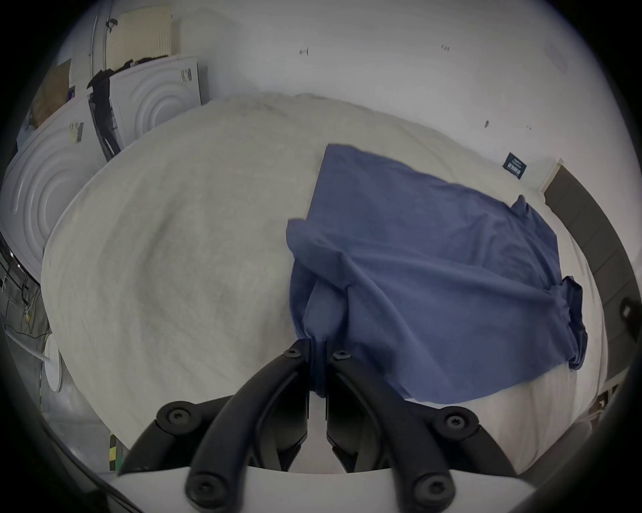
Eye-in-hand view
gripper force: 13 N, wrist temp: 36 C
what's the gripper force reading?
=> 13 N
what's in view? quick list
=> blue cloth, cream-covered surface, black gripper, white appliances, wall
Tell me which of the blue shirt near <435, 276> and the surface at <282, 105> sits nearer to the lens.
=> blue shirt near <435, 276>
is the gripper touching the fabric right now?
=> Yes, the fingertips are closed on the fabric.
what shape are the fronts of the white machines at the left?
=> round, with concentric rings
